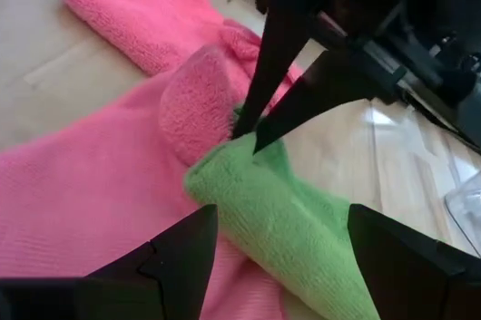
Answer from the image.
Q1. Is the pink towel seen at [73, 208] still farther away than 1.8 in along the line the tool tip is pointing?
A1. no

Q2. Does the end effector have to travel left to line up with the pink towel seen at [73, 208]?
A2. yes

